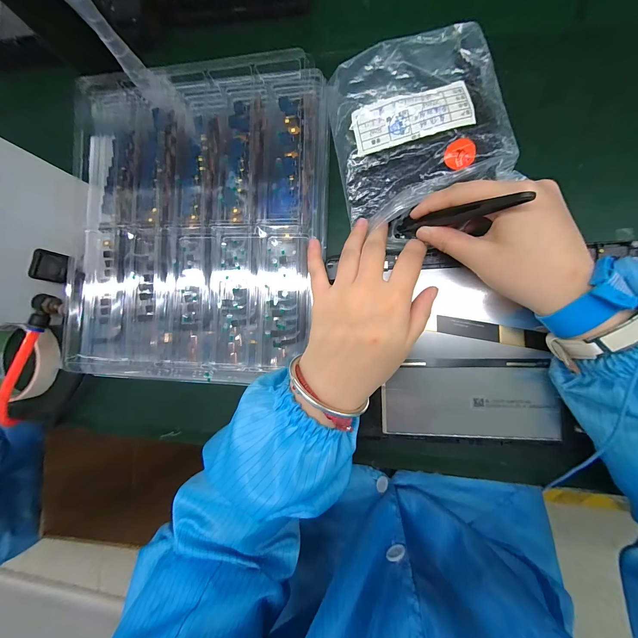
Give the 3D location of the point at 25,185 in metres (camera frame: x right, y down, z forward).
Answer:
(-0.249, -0.113, 0.240)

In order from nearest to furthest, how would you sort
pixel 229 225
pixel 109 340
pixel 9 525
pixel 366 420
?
pixel 366 420
pixel 229 225
pixel 109 340
pixel 9 525

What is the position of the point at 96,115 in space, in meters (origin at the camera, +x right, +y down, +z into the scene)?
(-0.204, -0.186, 0.258)

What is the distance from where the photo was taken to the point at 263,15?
0.28 m

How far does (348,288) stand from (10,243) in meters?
0.29

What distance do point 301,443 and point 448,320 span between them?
14.3 centimetres

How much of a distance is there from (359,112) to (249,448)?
0.908 feet

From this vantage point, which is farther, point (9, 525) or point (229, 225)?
point (9, 525)

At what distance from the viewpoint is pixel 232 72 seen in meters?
0.24

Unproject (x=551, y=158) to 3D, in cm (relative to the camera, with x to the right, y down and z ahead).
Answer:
(20.4, -14.1, 24.8)

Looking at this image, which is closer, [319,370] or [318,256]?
[319,370]

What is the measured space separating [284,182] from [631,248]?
0.26m

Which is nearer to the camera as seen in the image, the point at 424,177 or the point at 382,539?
the point at 424,177

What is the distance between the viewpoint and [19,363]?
27.5 cm

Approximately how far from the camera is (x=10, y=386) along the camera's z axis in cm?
28.1

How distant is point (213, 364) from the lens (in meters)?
0.24

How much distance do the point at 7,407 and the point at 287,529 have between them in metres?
0.31

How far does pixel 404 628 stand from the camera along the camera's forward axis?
203 mm

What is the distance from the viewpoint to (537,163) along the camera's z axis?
25.0 cm

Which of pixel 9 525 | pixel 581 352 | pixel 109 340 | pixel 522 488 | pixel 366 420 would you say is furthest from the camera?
pixel 9 525

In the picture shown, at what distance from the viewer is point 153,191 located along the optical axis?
0.843 ft

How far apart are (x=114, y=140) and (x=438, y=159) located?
29.3 cm

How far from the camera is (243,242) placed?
24.4cm
